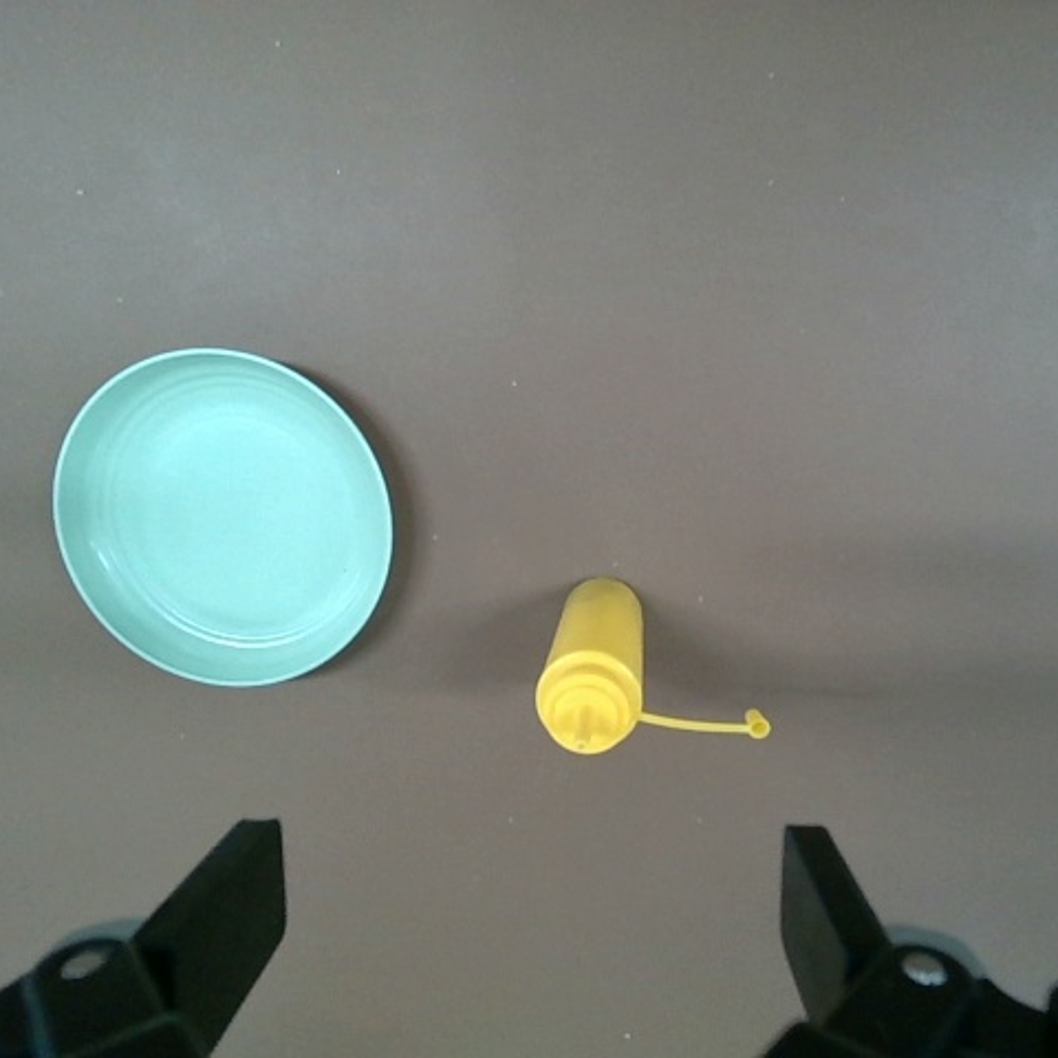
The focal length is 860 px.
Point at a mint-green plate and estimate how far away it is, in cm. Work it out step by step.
Position in the image: (221, 501)
Edge pixels: (54, 516), (391, 516)
Size in the image = 391 - 54 = 337 px
Real size ~ 19.8 cm
Depth = focal length * real size / size in the image = 860 * 19.8 / 337 = 50.5 cm
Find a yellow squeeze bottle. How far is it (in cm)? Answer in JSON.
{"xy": [594, 677], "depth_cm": 36.9}
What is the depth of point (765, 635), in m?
0.513
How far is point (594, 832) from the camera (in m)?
0.548
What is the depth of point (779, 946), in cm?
56.0
